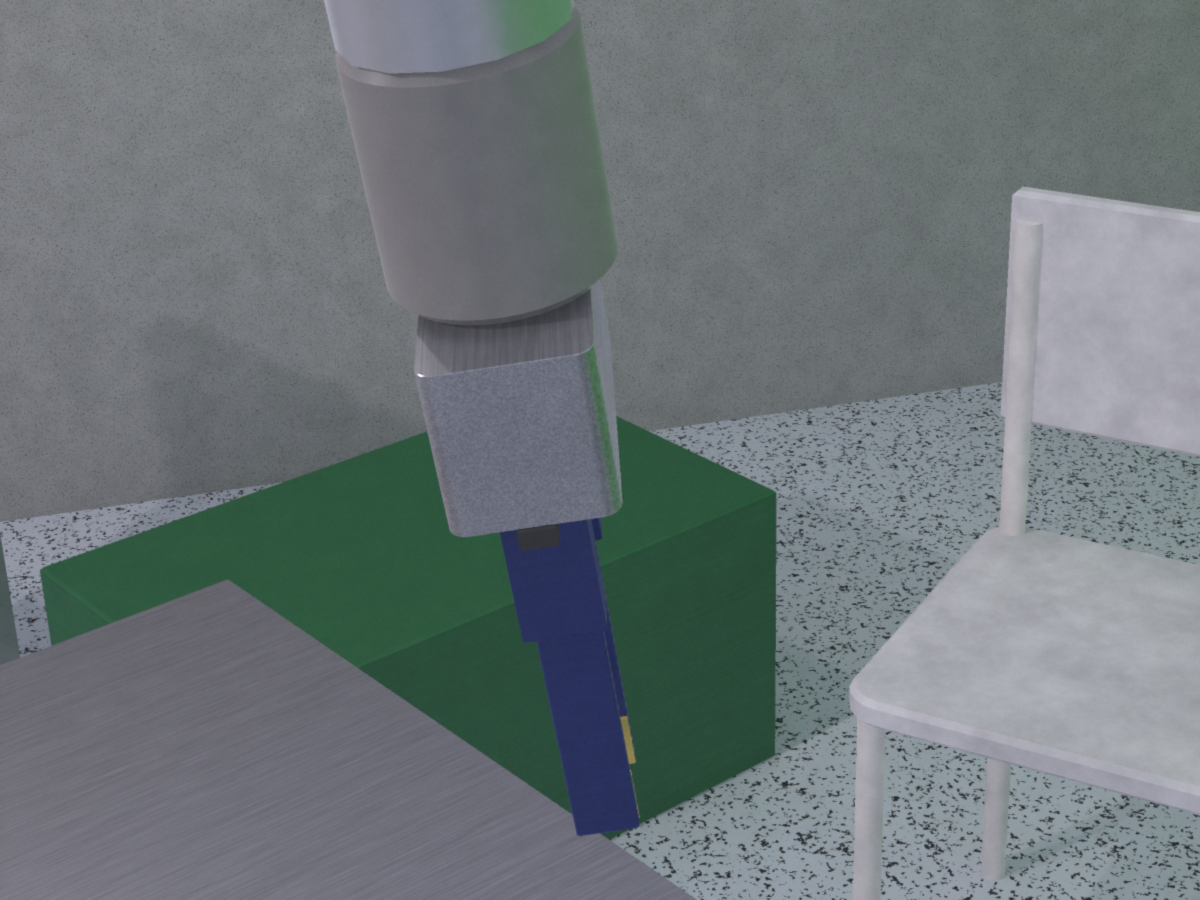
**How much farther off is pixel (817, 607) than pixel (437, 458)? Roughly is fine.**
approx. 2.7 m

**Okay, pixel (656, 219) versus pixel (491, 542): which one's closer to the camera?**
pixel (491, 542)

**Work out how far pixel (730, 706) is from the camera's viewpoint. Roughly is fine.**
approx. 2.8 m

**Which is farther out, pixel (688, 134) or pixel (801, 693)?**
pixel (688, 134)

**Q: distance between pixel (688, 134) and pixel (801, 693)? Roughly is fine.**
approx. 1.0 m

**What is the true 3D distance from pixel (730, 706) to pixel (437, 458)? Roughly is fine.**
approx. 2.3 m

